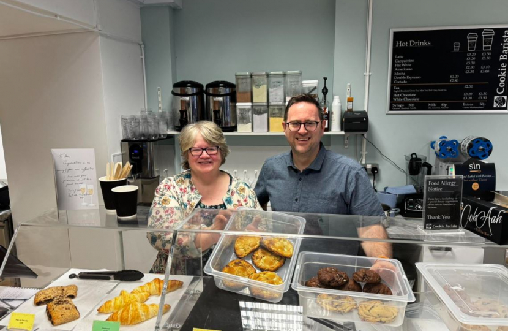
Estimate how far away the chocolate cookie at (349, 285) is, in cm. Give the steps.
Opposite edges: (340, 288), (362, 290)
True span ≈ 6.8 cm
Span in the image = √((362 - 340)² + (290 - 288)²) = 22 px
Focal length ≈ 340 px
Depth = focal length × true span / span in the image = 340 × 6.8 / 22 = 105.1 cm
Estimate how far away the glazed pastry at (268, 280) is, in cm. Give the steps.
Opposite edges: (249, 278), (281, 278)
True span ≈ 10.4 cm
Span in the image = 281 - 249 = 32 px
Depth = focal length × true span / span in the image = 340 × 10.4 / 32 = 110.5 cm
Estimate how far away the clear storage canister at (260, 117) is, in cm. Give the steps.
Opposite edges: (260, 103), (260, 132)
True span ≈ 26.6 cm
Span in the image = 132 - 103 = 29 px
Depth = focal length × true span / span in the image = 340 × 26.6 / 29 = 311.9 cm
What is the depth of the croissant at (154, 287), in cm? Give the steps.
Opposite edges: (135, 287), (181, 287)
True span ≈ 17.3 cm
Span in the image = 181 - 135 = 46 px
Depth = focal length × true span / span in the image = 340 × 17.3 / 46 = 127.9 cm
